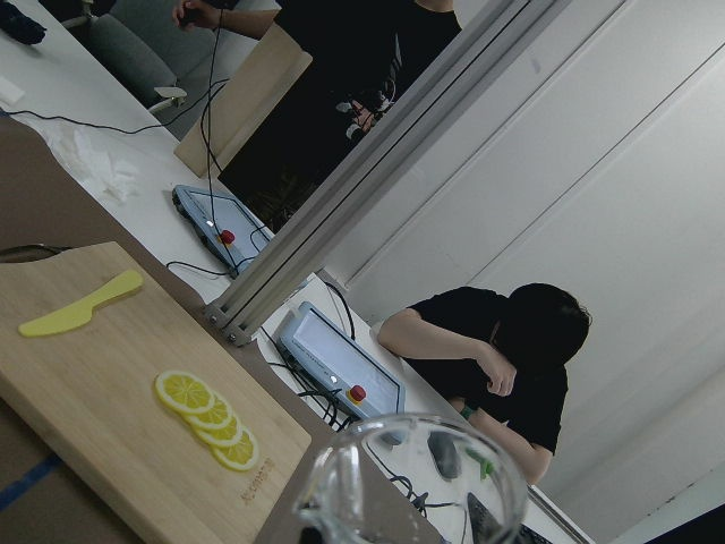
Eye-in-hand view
Which one is deeper in the image, point (198, 336) or point (151, 239)? Answer in JSON.
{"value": "point (151, 239)"}

How far does the camera sit from point (415, 507)? [meters] Answer in JSON.
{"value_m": 0.215}

Please report the distance between the lens and point (696, 103). [meters] Answer in JSON.
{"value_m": 2.227}

Can you tell me whether point (549, 87) or point (229, 456) is closer to the camera? Answer in JSON.
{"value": "point (229, 456)"}

For the log: distance between point (415, 507) and point (549, 87)? [meters] Answer in JSON.
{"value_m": 2.403}

i need the depth for point (501, 175)
[meters] Answer in JSON.
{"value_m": 2.420}

